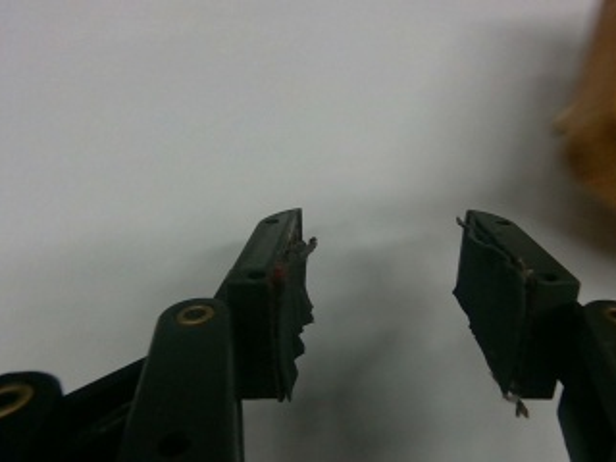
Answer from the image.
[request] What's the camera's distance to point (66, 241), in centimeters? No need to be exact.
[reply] 14
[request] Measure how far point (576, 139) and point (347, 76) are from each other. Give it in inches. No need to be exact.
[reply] 4
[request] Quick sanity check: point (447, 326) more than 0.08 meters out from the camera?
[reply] yes
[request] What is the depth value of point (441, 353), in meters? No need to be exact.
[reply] 0.11
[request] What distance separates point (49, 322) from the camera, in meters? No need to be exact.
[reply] 0.13
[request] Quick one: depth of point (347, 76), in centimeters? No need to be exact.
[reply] 17
